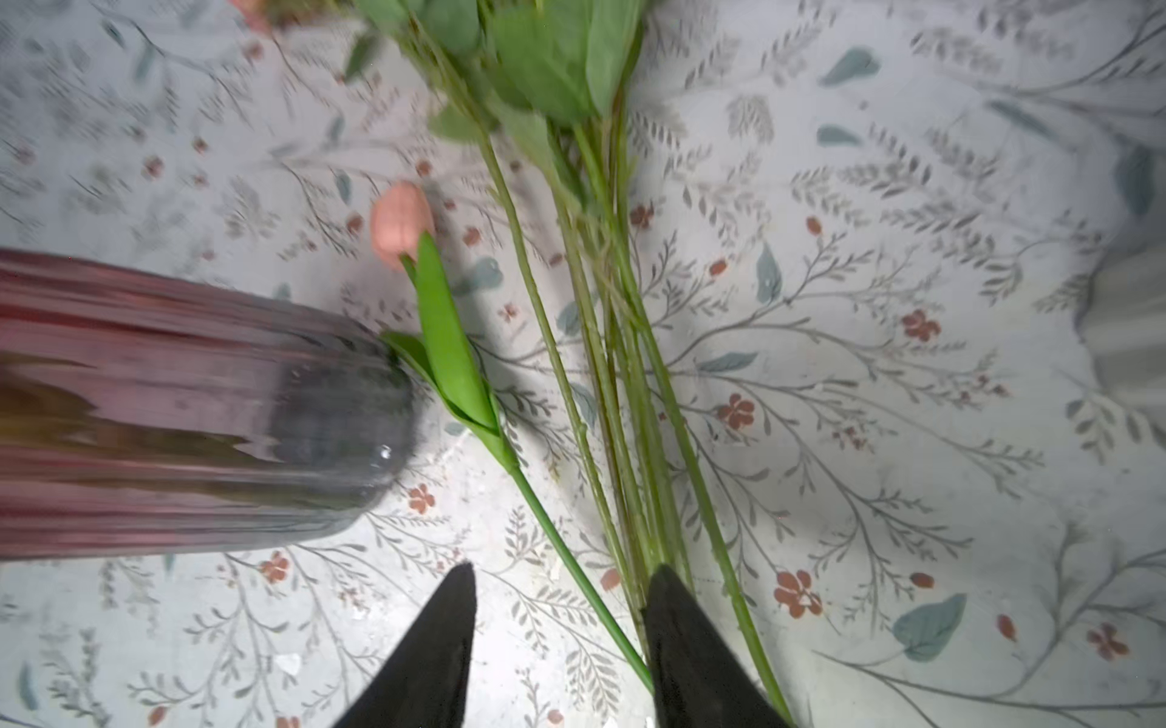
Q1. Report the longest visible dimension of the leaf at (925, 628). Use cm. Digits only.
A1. 3

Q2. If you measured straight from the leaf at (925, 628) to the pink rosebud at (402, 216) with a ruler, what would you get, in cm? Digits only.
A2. 29

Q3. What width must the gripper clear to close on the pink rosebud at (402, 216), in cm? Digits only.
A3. 4

